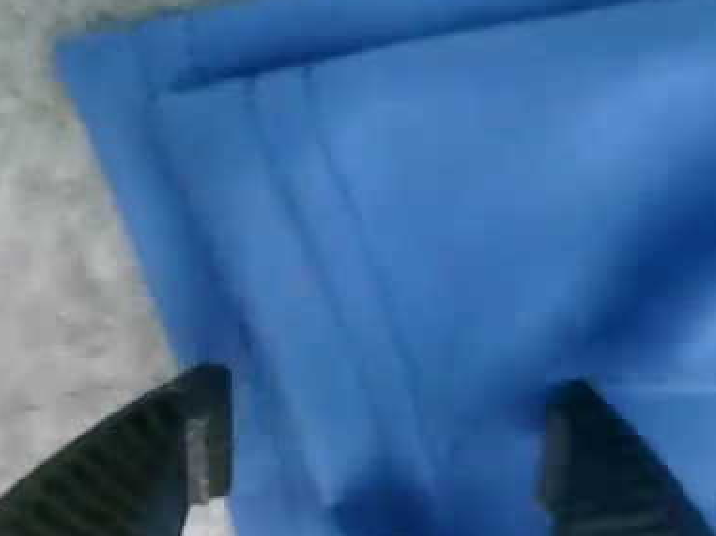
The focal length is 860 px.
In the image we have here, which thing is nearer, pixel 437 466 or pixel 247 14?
pixel 247 14

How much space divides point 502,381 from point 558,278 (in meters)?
0.018

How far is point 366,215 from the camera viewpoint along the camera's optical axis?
10.8cm

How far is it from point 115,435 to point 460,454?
50mm

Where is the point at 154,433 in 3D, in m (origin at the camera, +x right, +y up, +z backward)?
(-0.026, -0.021, -0.110)

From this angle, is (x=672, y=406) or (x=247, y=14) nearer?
(x=247, y=14)

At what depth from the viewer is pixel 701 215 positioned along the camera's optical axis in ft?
0.339

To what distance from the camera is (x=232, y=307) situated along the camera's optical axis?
12.0 cm

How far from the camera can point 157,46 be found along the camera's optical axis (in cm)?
9.9

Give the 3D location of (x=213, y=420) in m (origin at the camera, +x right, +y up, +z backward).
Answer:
(-0.020, -0.021, -0.117)

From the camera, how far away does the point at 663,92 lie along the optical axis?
9.6cm

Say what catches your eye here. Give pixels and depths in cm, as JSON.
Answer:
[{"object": "blue shirt", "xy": [577, 175], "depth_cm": 10.0}]

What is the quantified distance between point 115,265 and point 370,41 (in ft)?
0.168

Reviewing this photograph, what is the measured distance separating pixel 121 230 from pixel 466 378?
52mm

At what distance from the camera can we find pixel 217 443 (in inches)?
4.68

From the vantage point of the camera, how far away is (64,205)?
0.116 m

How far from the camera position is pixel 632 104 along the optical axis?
97 millimetres
